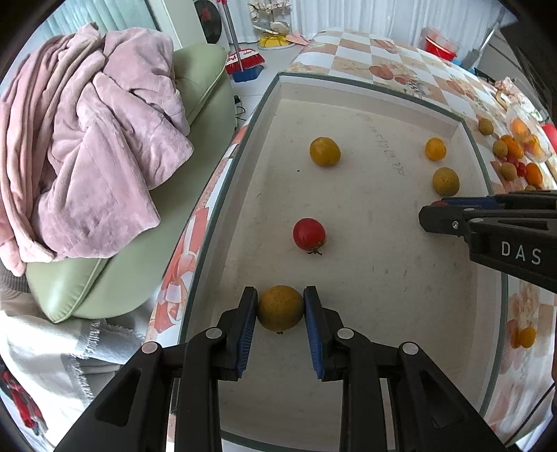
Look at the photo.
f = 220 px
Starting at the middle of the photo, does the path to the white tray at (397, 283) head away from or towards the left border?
Away from
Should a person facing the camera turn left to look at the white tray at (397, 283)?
Yes
